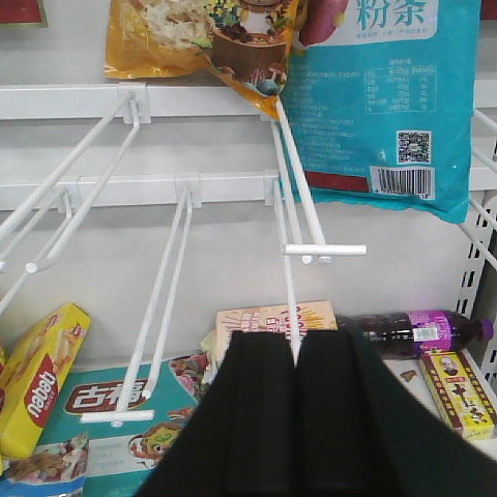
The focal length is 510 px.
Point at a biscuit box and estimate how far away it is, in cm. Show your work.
Location: (465, 408)
Edge pixels: (437, 353), (480, 438)
Span in pixels = √((480 - 437)² + (438 - 353)²) = 95 px
Real span ≈ 11.9 cm
Distance from the camera = focal length · real span / span in pixels = 510 · 11.9 / 95 = 63.9 cm
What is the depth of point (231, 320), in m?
0.648
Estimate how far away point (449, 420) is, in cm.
59.1
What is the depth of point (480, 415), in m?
0.591
